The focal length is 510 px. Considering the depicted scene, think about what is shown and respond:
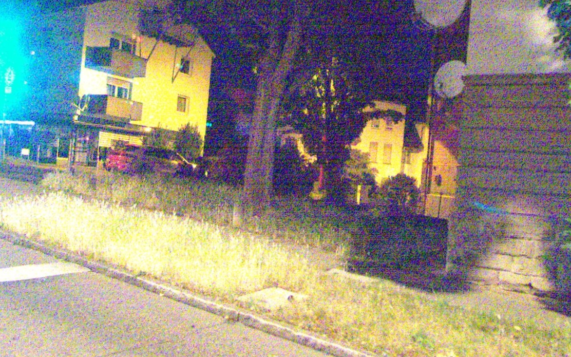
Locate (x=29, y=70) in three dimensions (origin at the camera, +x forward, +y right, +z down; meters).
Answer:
(32.91, -16.27, -6.61)

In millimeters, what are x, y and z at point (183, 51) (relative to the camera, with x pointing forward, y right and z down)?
(36312, -7275, -8702)

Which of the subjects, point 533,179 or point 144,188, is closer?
point 533,179

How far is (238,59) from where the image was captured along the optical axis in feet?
75.1

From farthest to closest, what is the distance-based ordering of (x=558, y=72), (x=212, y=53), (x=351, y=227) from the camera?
(x=212, y=53) → (x=351, y=227) → (x=558, y=72)

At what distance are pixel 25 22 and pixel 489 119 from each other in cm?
3385

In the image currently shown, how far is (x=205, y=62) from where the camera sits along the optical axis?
38.2m

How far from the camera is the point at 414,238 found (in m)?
10.9

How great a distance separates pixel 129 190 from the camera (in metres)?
12.5

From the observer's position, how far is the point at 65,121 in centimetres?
2979

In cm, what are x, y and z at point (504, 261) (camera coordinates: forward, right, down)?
(700, 308, 111)

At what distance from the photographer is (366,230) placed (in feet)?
37.0

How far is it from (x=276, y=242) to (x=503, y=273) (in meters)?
3.81

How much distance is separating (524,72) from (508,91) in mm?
333

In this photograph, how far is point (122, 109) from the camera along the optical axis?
101ft

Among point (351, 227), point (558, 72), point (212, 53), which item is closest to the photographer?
point (558, 72)

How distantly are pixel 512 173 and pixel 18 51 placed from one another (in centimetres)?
3448

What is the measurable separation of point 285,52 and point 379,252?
5.25 meters

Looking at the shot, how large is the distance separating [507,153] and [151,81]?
30.3 meters

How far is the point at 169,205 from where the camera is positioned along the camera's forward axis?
11537 mm

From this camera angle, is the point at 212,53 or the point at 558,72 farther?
the point at 212,53

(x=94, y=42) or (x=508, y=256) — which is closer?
(x=508, y=256)

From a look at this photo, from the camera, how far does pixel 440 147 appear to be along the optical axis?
21899 millimetres
